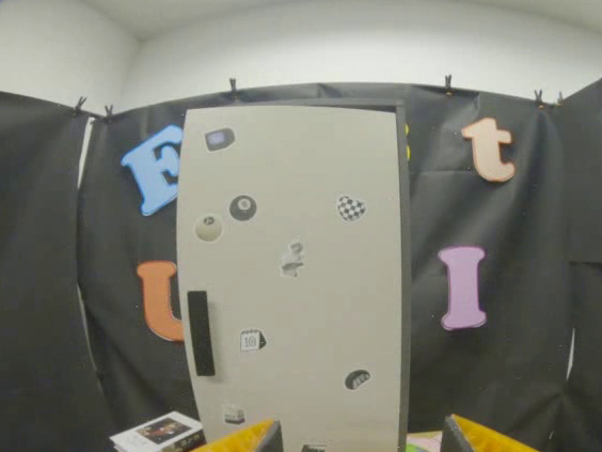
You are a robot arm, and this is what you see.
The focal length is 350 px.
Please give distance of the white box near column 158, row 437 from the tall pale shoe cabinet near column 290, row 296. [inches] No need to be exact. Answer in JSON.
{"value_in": 25}
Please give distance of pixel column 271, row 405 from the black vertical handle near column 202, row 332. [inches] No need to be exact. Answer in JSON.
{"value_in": 7}
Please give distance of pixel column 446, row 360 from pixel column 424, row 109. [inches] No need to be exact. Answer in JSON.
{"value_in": 41}
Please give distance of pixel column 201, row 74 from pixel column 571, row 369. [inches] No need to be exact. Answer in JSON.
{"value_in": 82}
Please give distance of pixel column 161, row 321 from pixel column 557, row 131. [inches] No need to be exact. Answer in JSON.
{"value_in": 65}
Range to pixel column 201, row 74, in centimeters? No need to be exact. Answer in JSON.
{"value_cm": 146}
